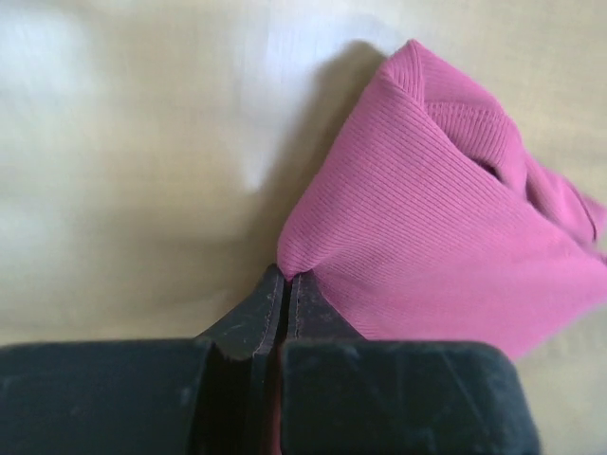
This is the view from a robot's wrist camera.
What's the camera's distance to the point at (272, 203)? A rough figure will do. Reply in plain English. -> The estimated depth of the point at (272, 203) from the camera is 15 cm.
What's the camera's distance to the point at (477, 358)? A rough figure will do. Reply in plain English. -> The estimated depth of the point at (477, 358) from the camera is 3 cm.
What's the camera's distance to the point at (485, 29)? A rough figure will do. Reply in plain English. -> The estimated depth of the point at (485, 29) from the camera is 15 cm.
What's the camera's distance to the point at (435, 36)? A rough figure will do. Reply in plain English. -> The estimated depth of the point at (435, 36) from the camera is 15 cm.
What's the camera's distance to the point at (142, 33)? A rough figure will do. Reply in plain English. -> The estimated depth of the point at (142, 33) from the camera is 12 cm.
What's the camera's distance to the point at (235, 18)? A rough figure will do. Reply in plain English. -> The estimated depth of the point at (235, 18) from the camera is 12 cm.
